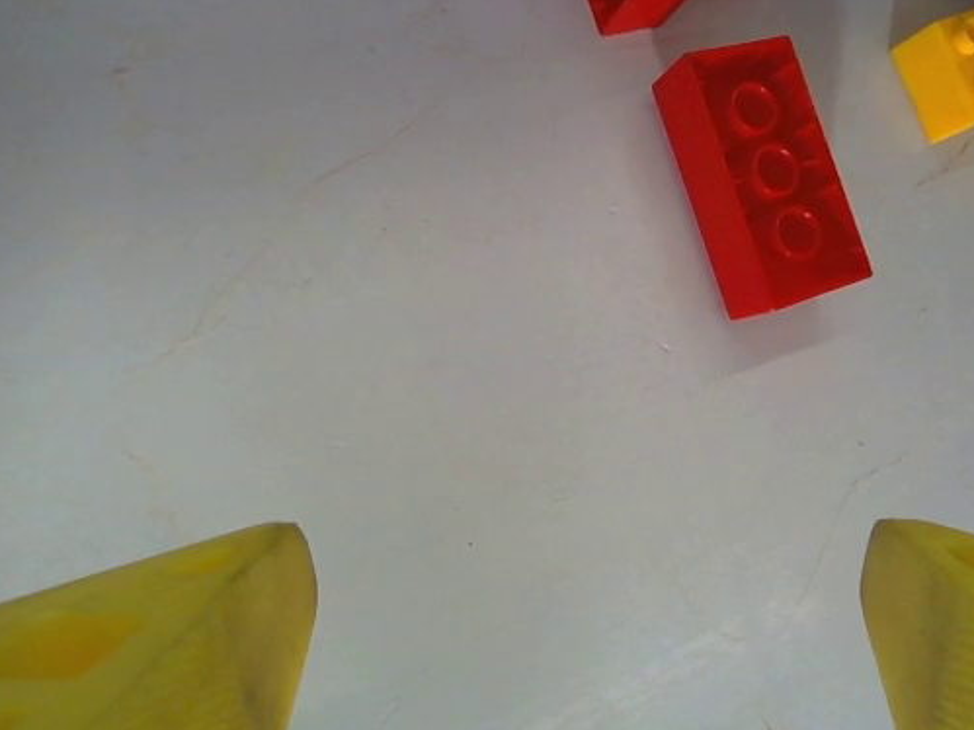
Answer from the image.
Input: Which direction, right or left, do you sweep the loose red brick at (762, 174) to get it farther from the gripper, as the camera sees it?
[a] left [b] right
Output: b
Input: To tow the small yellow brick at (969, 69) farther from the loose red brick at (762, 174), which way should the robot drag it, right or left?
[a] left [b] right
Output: b
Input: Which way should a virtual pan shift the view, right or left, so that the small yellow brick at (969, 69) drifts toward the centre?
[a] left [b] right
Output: b
